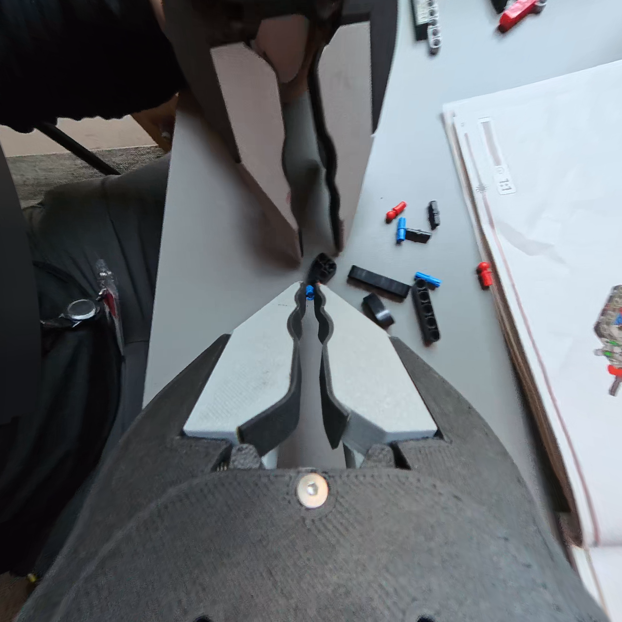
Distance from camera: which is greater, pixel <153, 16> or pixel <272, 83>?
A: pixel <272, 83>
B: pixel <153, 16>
B
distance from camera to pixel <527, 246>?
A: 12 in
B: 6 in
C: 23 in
B
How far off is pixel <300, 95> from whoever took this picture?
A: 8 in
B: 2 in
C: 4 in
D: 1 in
A
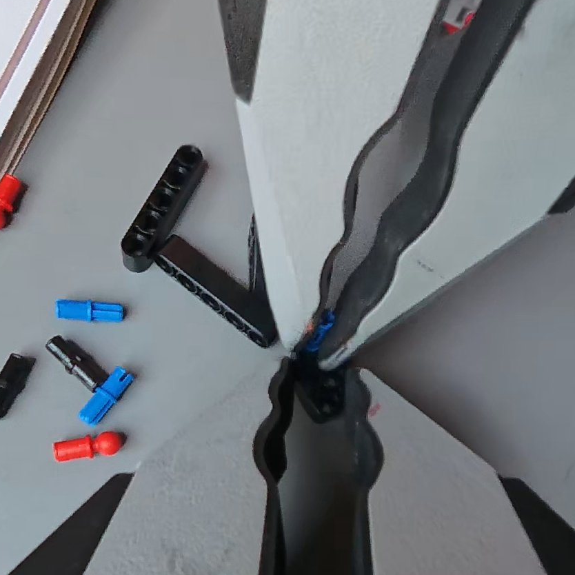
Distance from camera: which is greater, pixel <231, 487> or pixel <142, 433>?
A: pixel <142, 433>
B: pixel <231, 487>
A
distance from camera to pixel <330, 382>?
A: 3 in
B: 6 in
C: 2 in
B
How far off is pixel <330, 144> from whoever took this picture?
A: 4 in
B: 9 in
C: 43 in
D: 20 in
A
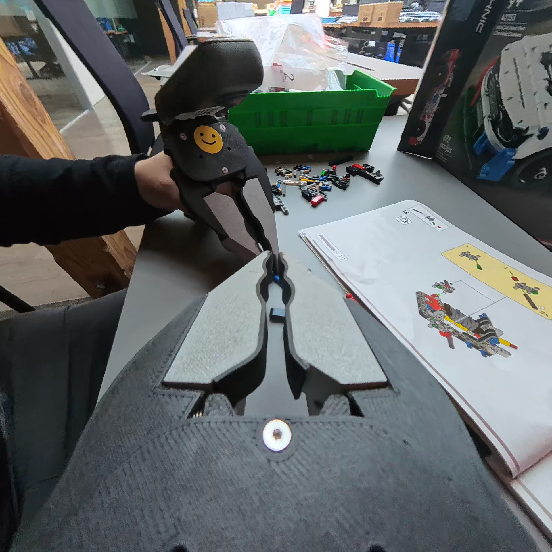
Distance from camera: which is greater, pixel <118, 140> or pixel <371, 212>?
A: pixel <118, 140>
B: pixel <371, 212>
A
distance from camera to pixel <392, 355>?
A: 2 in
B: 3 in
B
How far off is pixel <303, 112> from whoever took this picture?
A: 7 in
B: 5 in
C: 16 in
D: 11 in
C
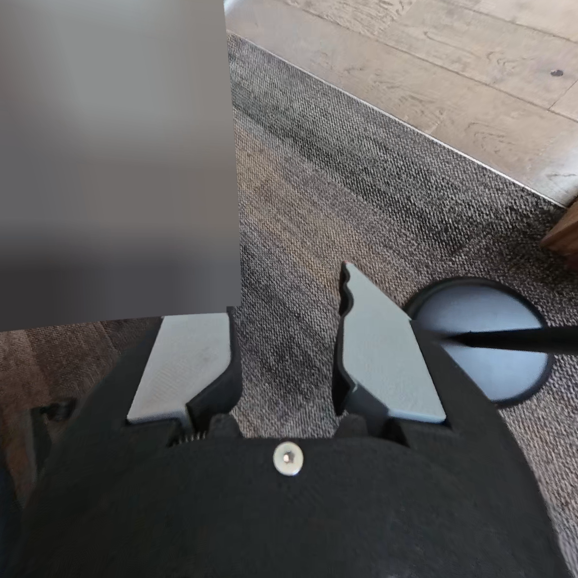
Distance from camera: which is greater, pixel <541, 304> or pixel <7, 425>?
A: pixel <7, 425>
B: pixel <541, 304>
A
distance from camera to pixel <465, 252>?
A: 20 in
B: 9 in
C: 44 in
A
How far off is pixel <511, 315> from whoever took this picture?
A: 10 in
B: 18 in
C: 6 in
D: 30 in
B
